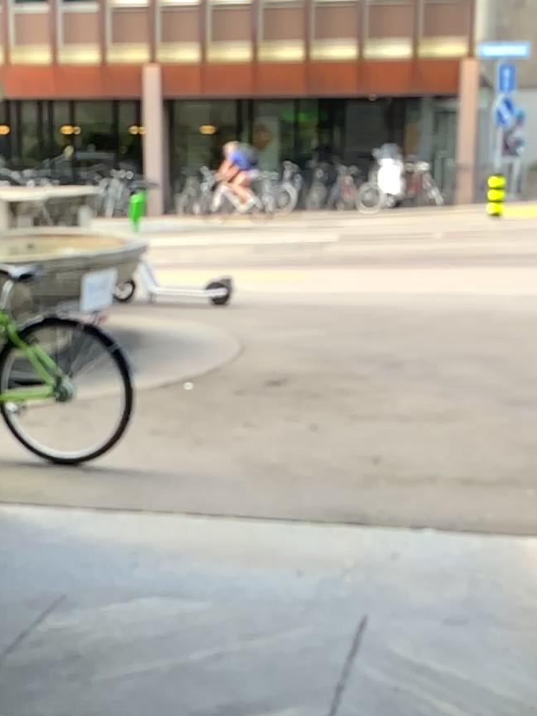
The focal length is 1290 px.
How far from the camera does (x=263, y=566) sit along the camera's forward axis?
453 centimetres

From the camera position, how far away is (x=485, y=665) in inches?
143

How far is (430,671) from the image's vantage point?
360cm

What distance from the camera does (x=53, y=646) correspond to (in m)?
3.74
